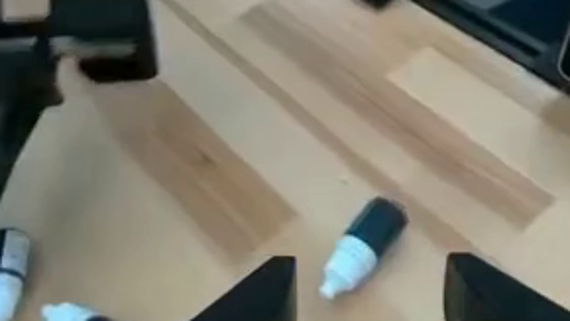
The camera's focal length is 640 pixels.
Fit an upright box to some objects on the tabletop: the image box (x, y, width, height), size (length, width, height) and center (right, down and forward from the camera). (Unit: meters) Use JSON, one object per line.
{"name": "small black and white bottle", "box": [320, 197, 87, 102], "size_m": [0.047, 0.017, 0.018], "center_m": [0.033, 0.039, 0.265]}

